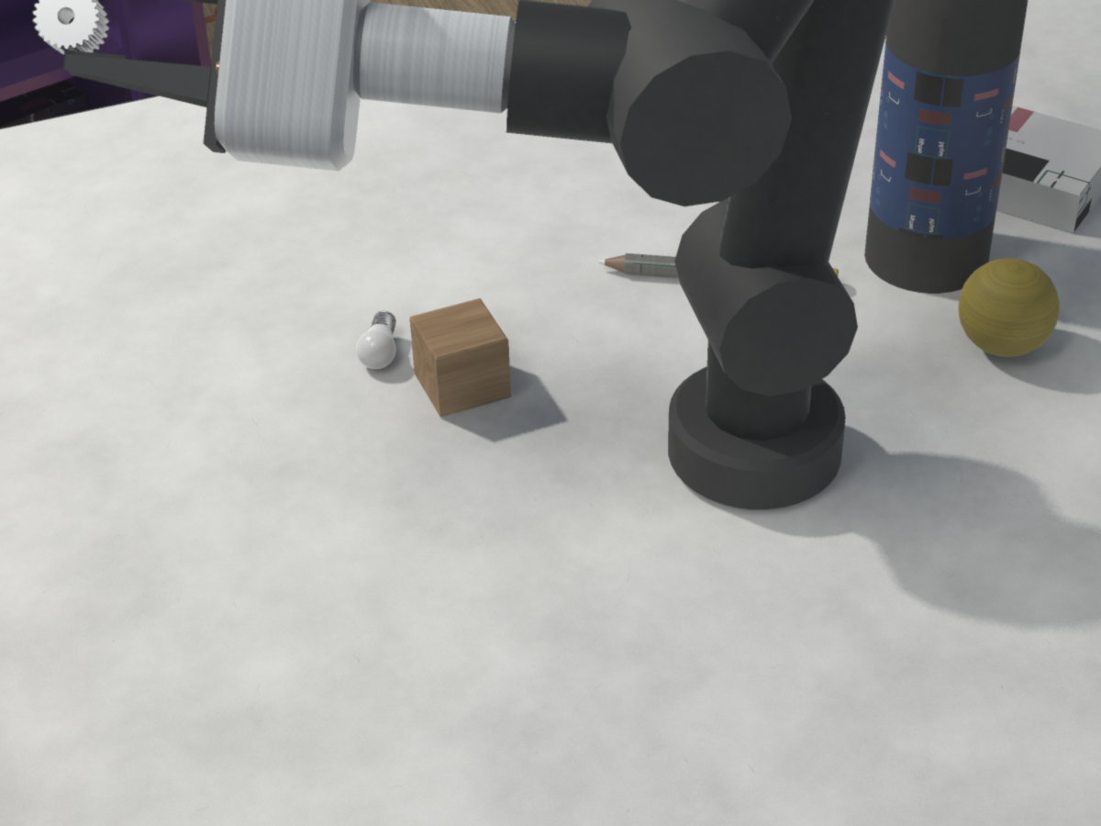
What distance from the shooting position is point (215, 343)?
3.794 ft

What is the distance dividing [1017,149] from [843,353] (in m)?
0.33

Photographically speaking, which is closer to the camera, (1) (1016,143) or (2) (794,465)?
(2) (794,465)

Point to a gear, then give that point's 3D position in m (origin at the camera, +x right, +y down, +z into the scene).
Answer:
(75, 32), at (-0.196, -0.157, 0.805)

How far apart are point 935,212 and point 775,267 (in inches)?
8.87

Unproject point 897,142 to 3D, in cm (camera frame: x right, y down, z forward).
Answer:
(20.1, -15.6, 112.8)

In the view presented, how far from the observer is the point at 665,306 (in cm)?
117.5

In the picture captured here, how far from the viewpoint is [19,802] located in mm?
894

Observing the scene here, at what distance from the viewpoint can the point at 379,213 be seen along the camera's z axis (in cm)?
125.9

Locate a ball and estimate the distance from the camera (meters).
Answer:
(1008,307), 1.092 meters

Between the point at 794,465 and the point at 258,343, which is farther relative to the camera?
the point at 258,343

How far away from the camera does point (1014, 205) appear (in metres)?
1.24

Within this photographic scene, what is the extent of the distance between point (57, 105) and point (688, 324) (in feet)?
5.74

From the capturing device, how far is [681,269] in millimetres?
1011

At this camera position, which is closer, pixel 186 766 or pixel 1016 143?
pixel 186 766

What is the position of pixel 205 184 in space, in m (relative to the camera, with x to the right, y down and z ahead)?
(-0.229, -0.151, 1.289)

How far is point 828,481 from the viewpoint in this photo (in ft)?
3.42

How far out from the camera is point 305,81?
786 mm

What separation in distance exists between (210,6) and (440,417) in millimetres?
2495
